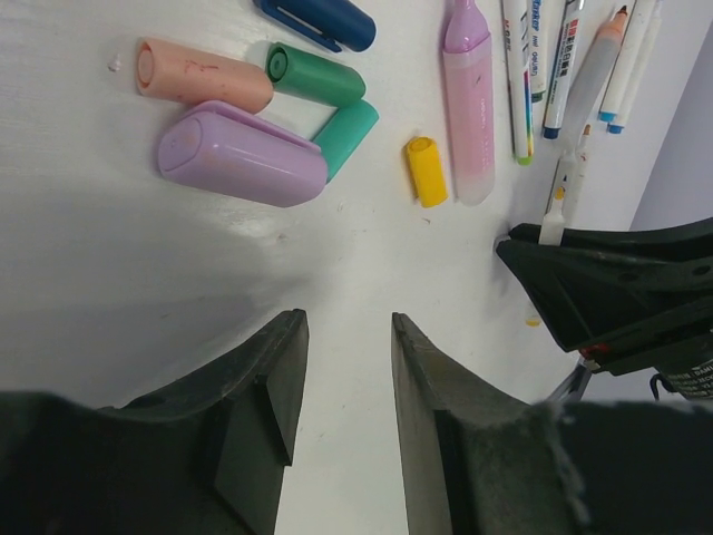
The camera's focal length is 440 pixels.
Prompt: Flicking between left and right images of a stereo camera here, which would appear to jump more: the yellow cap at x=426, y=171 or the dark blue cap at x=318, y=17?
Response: the dark blue cap

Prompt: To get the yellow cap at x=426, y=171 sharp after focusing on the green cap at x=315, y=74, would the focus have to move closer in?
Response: no

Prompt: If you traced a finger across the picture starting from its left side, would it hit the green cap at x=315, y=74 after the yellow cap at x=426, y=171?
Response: no

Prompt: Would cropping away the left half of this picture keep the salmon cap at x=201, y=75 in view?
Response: no

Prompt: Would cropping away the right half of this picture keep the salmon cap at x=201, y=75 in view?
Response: yes

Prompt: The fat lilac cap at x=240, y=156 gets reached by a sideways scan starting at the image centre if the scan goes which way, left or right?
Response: left

